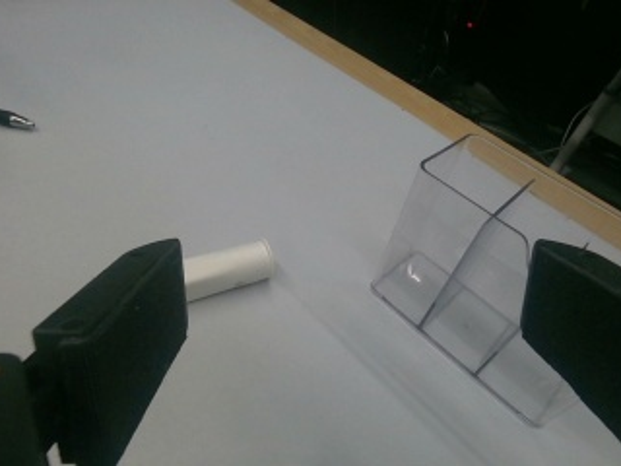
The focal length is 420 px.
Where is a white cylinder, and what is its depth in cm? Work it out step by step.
Pixel: (228, 268)
Endpoints: (221, 250), (233, 287)
Span in pixels = sqrt((233 - 221)^2 + (287 - 250)^2) = 39 px
Actual span ≈ 2.3 cm
Depth = focal length * actual span / span in pixels = 420 * 2.3 / 39 = 24.8 cm
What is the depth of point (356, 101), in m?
0.458
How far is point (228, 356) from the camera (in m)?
0.230
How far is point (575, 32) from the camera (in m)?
1.547
